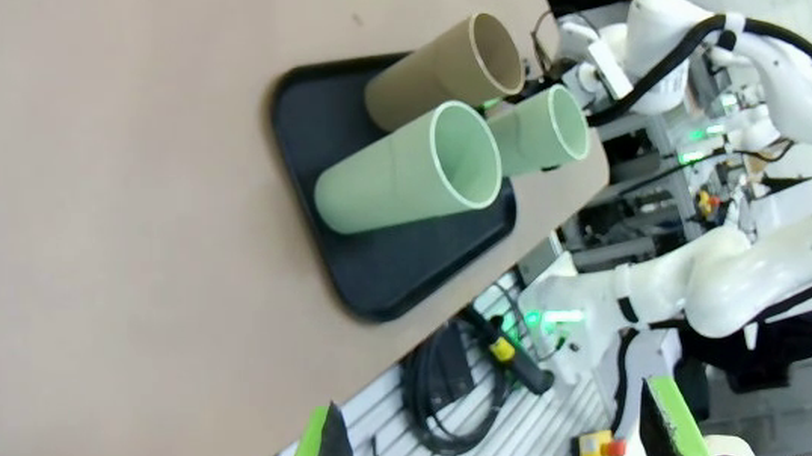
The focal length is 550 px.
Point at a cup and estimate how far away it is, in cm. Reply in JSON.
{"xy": [471, 67], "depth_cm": 49.8}
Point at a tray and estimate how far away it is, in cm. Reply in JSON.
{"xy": [384, 271], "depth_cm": 54.9}
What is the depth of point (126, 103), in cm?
36.8
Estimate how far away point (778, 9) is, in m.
3.56
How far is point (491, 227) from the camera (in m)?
0.71
